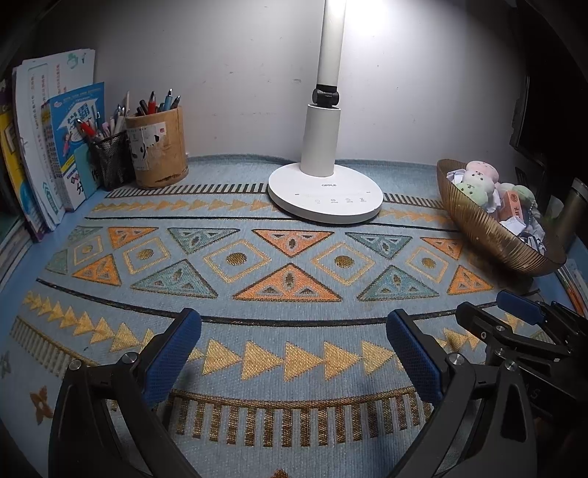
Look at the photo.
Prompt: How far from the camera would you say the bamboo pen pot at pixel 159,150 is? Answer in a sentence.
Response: Seen from the camera, the bamboo pen pot at pixel 159,150 lies at a depth of 26.9 cm.

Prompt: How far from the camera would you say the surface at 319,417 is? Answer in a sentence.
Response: Seen from the camera, the surface at 319,417 lies at a depth of 10.6 cm.

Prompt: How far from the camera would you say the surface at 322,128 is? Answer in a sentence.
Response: Seen from the camera, the surface at 322,128 lies at a depth of 26.7 cm.

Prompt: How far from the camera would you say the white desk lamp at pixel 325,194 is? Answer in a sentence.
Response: Seen from the camera, the white desk lamp at pixel 325,194 lies at a depth of 27.3 cm.

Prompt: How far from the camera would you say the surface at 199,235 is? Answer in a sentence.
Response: Seen from the camera, the surface at 199,235 lies at a depth of 22.7 cm.

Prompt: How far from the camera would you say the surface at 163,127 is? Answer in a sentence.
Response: Seen from the camera, the surface at 163,127 lies at a depth of 25.3 cm.

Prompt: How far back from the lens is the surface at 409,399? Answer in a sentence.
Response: The depth of the surface at 409,399 is 11.2 cm.

